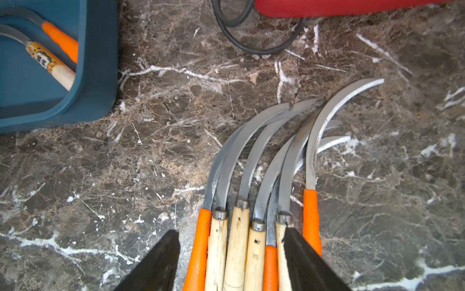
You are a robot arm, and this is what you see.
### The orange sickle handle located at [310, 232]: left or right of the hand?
right

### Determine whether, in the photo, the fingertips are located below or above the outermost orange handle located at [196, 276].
Above.

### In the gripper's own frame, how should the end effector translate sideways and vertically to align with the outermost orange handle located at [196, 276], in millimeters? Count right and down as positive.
-44, 133

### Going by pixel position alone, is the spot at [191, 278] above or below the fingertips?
Below.

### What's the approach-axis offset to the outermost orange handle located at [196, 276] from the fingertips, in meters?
0.047

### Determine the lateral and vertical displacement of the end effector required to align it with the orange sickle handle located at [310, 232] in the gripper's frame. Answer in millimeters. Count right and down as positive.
91, 83

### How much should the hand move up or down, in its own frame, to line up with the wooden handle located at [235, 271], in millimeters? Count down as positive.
112

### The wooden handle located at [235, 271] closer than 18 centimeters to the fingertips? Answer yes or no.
Yes.

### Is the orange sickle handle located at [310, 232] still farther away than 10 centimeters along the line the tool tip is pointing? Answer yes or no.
No.

